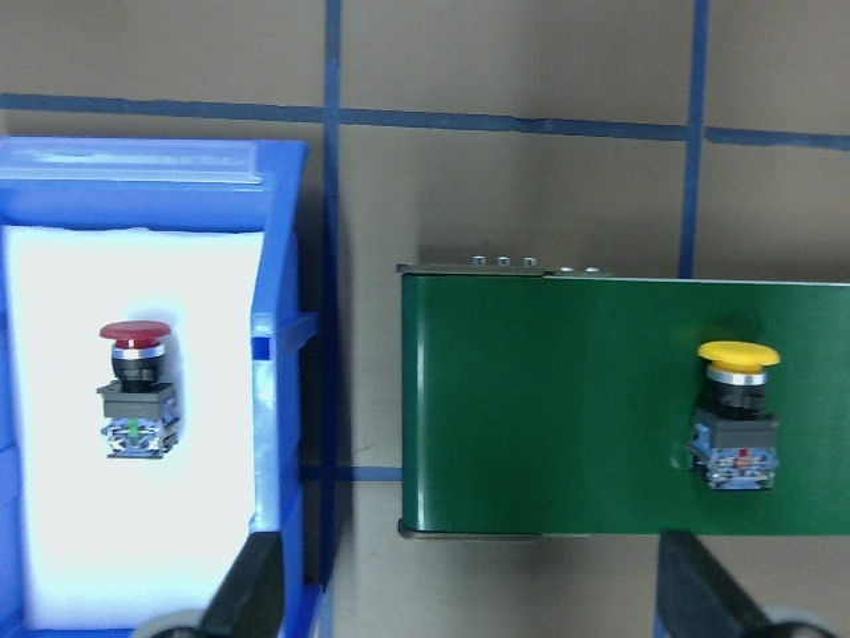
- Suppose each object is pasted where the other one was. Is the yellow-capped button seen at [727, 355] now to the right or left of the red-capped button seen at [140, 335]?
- Left
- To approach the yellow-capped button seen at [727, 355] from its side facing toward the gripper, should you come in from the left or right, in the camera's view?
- Left
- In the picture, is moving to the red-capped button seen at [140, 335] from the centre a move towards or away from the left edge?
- Towards
